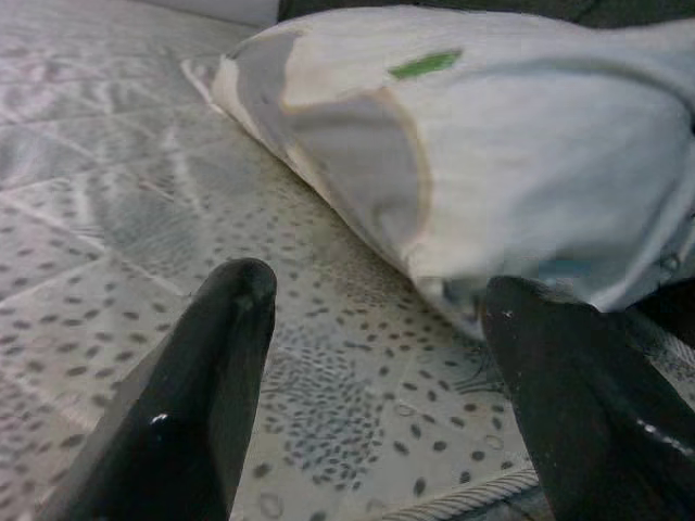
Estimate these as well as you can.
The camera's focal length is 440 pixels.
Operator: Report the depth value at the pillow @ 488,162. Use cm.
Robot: About 24.0 centimeters.
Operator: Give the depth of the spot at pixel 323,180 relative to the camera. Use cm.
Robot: About 37.4 centimeters.
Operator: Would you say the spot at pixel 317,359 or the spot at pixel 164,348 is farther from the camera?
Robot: The spot at pixel 317,359.
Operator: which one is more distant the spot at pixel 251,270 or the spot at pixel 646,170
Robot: The spot at pixel 646,170.
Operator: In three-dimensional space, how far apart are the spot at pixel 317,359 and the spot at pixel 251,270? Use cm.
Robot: About 18.5 centimeters.
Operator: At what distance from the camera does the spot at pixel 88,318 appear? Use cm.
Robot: About 24.0 centimeters.
